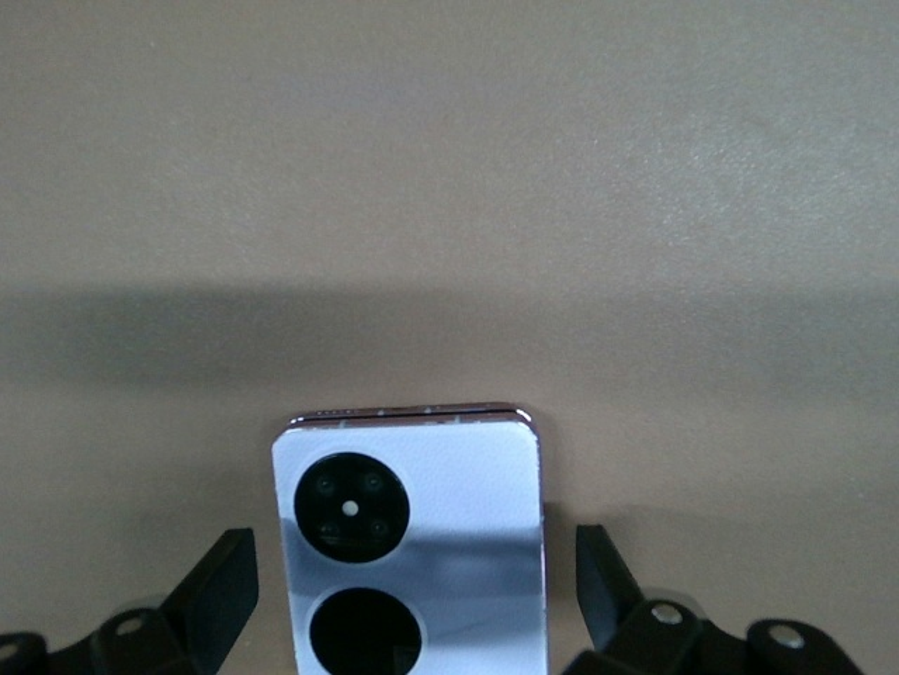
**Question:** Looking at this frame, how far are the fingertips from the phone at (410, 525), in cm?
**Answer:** 2.0

